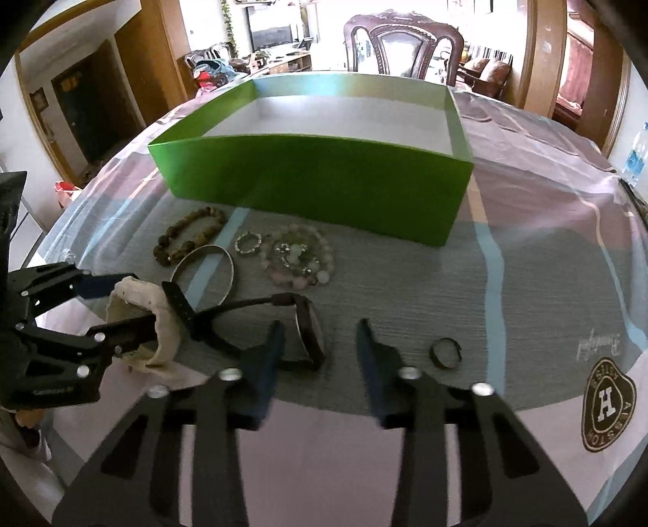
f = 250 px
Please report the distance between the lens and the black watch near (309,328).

4.6 in

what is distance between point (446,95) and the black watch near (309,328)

11.8 in

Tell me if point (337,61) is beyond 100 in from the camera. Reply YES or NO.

YES

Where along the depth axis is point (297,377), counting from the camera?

5.0 in

